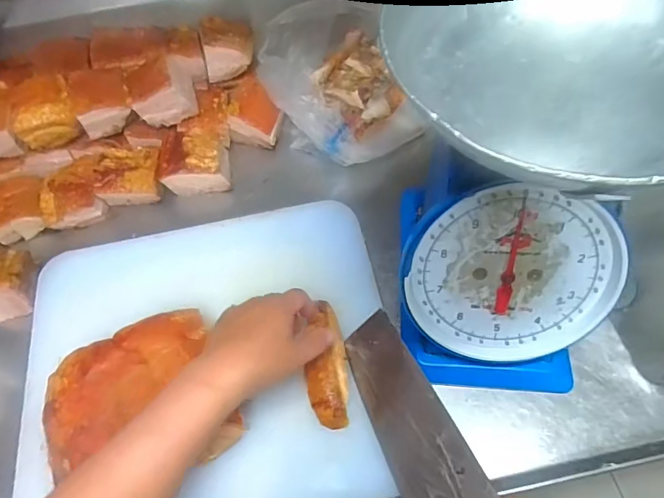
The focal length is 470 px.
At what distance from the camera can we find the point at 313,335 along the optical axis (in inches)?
17.07

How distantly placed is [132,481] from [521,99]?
0.386 m

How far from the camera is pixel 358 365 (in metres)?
0.493

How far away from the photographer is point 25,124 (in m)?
0.582

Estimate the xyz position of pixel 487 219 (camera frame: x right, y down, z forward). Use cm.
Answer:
(14.0, -2.6, 42.6)

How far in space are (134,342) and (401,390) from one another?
0.263 metres

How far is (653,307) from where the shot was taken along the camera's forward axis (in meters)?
0.904

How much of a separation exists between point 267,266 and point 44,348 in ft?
0.865

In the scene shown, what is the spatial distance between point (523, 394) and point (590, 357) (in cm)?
8.8

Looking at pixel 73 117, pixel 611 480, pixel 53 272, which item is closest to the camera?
pixel 53 272

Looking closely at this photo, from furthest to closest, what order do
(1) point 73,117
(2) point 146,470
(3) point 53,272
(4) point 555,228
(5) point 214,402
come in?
(1) point 73,117
(3) point 53,272
(4) point 555,228
(5) point 214,402
(2) point 146,470

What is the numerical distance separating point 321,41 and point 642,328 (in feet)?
2.577

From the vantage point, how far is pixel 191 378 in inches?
13.95

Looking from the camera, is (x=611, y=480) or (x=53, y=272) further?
(x=611, y=480)

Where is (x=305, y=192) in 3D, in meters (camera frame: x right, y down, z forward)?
(-0.041, -0.085, 0.711)

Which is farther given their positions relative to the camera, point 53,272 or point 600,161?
point 53,272

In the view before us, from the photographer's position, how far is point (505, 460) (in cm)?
47.0

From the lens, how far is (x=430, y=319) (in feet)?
1.583

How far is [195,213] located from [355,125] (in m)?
0.267

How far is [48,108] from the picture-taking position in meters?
0.591

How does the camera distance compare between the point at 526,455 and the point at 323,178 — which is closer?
the point at 526,455

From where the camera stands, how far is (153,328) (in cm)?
46.0

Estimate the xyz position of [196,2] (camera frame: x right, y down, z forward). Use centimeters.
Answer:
(-20.1, -36.5, 69.0)
